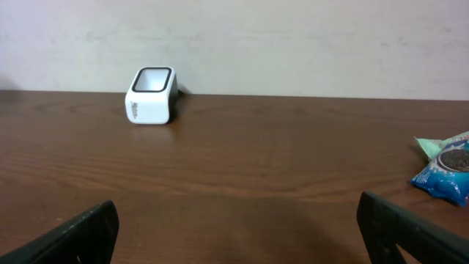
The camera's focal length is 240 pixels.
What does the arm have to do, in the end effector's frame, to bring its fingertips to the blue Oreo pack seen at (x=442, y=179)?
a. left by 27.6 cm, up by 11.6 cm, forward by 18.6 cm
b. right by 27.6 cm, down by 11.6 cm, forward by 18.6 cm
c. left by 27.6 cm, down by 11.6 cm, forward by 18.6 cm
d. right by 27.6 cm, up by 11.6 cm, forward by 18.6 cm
b

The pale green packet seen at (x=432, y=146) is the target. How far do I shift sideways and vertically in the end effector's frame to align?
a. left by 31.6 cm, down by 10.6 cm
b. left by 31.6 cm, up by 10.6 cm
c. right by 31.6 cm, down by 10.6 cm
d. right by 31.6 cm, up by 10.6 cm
c

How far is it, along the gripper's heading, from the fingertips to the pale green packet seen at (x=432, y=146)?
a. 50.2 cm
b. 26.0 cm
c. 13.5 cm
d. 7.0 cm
b

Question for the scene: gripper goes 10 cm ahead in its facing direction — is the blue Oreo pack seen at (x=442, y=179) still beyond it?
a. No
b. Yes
b

